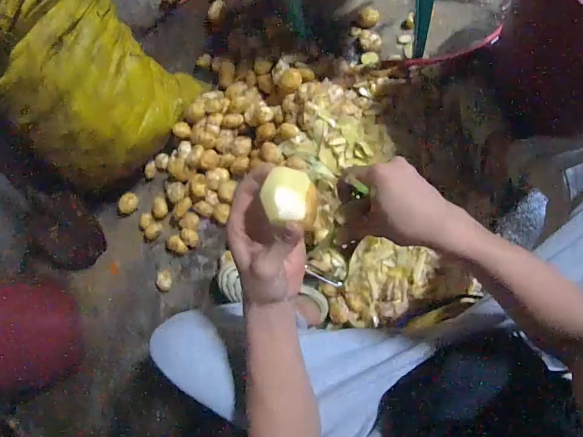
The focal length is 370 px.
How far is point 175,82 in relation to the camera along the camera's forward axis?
969mm

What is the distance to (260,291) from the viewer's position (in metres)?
0.344

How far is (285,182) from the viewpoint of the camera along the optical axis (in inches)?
12.40

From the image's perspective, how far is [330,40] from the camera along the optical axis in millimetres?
982

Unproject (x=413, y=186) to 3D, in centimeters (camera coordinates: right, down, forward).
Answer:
(12.0, -3.0, 35.3)

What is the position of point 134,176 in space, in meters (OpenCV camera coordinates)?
(-0.466, -0.110, 1.021)

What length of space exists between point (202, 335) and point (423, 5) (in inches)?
30.40

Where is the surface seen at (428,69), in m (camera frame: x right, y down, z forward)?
(0.373, -0.406, 0.908)

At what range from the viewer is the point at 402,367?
1.461 ft

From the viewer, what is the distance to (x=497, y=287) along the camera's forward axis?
1.095 feet

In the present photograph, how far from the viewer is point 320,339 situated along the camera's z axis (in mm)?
521

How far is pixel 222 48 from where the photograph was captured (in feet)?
3.482

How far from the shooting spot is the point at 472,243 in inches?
13.00
